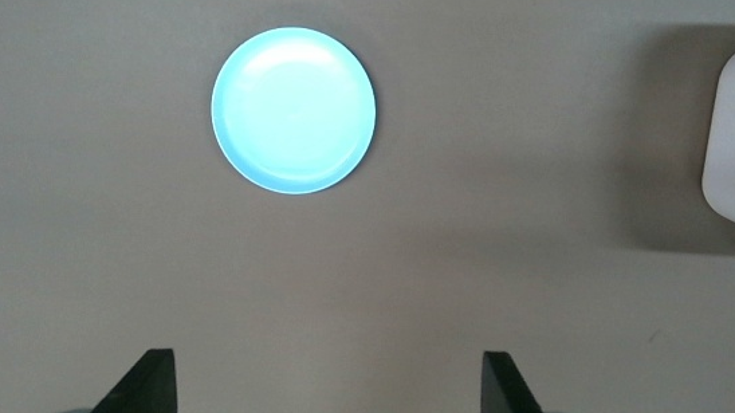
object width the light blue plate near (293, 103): 18 cm.
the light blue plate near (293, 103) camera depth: 59 cm.
